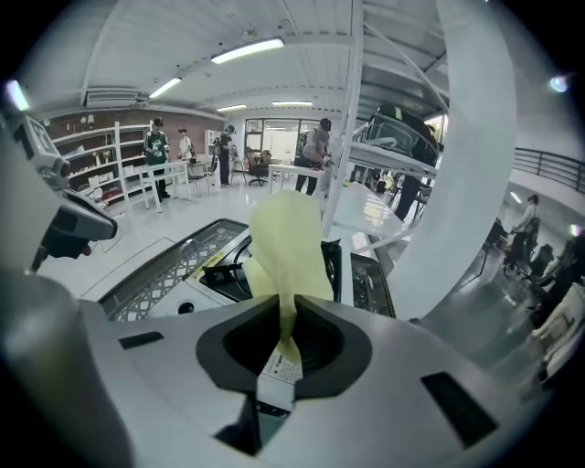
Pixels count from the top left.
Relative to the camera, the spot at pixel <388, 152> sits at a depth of 50 centimetres.
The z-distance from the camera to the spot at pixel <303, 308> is 8 centimetres.
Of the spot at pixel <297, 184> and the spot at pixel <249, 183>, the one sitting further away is the spot at pixel <249, 183>.
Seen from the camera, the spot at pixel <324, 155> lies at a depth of 224 centimetres.
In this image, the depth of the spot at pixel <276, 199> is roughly 13 centimetres.
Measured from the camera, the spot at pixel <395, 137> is 48 centimetres away.
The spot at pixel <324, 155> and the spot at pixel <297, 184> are 72 centimetres apart.
